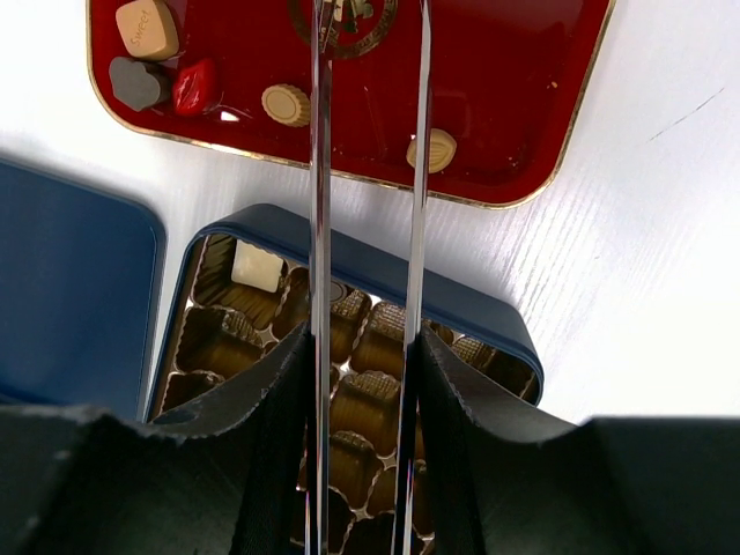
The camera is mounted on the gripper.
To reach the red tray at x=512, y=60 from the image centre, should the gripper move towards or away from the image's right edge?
towards
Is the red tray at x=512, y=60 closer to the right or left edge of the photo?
right
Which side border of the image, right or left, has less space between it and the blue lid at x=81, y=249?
left
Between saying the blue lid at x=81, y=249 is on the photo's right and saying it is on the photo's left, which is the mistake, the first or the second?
the first
